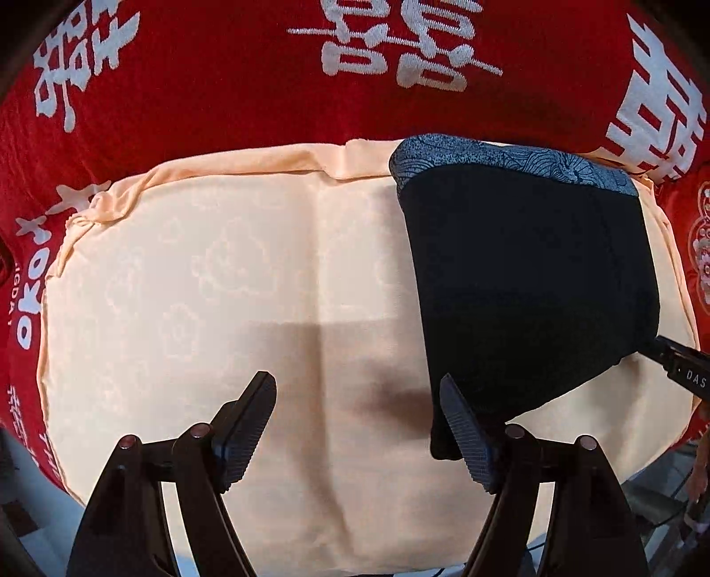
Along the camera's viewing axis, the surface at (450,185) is 15.7 cm out.
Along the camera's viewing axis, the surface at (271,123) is 22.4 cm out.
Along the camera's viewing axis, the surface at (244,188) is 25.1 cm out.
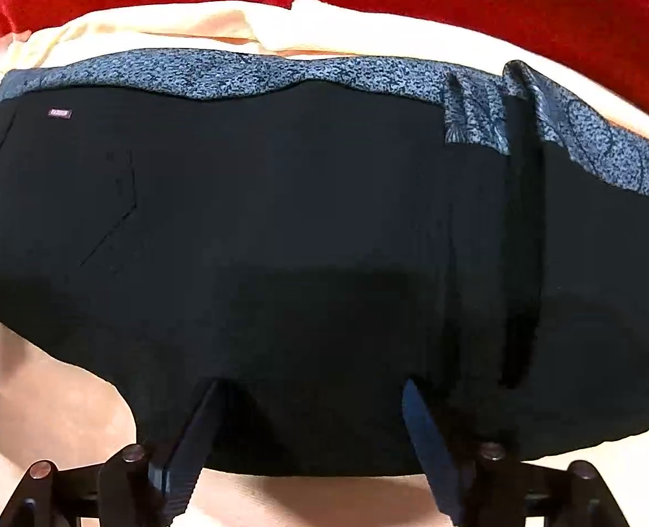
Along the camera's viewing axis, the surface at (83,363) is 13.7 cm out.
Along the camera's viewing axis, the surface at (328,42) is 18.9 cm out.
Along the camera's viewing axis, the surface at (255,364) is 11.7 cm out.
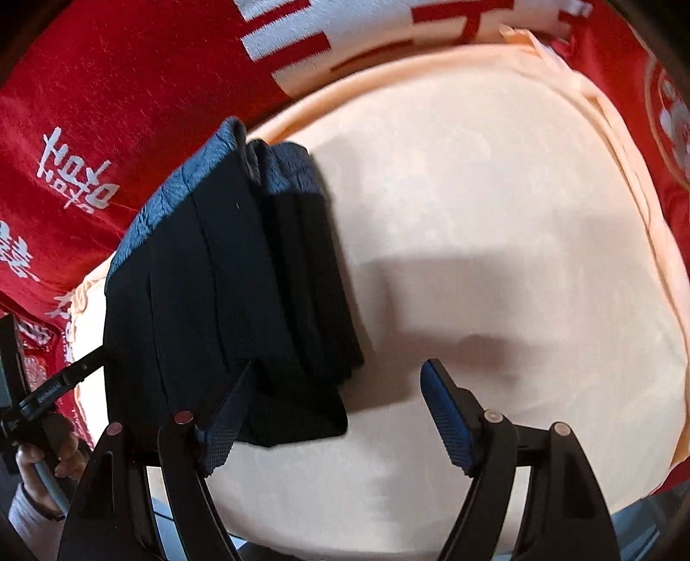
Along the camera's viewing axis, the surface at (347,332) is 14.0 cm out.
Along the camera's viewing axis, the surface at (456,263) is 14.9 cm out.
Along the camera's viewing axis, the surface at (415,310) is 15.7 cm out.
